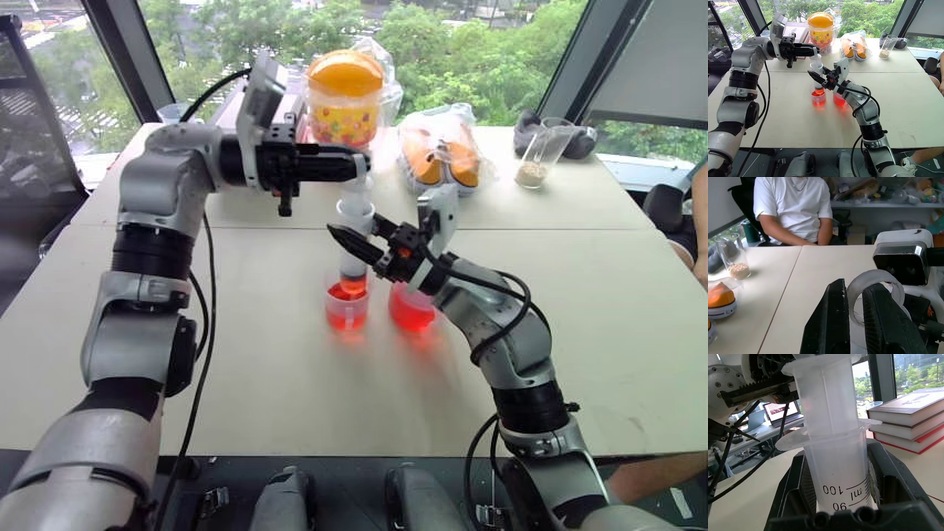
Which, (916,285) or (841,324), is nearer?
(841,324)

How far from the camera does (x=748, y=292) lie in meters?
0.487

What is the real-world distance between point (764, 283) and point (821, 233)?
22.52 inches

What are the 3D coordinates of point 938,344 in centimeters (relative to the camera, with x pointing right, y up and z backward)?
(8.7, -6.1, -13.8)

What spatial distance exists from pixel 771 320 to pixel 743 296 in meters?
0.122

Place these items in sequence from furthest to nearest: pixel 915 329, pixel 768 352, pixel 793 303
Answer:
pixel 793 303 > pixel 768 352 > pixel 915 329

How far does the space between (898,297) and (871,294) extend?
0.045m

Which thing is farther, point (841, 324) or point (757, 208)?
point (757, 208)

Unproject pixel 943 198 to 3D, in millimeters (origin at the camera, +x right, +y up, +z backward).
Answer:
(871, 499, -1356)

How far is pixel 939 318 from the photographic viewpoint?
163 millimetres

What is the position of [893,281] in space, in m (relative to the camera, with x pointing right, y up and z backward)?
(0.038, -0.009, -0.104)

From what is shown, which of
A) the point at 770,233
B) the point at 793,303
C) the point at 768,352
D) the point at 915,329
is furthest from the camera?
the point at 770,233

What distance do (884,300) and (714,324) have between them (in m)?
0.420

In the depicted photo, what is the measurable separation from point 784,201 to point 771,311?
682 millimetres

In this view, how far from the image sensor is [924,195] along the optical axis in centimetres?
140.3

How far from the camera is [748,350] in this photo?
1.113 ft

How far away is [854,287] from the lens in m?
0.092

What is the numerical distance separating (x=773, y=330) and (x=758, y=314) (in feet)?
0.204

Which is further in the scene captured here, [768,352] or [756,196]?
[756,196]

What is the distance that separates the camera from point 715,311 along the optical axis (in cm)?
38.3

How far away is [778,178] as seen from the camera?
0.940m

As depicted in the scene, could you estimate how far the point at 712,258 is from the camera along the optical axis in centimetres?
58.2

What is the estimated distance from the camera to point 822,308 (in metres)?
0.075
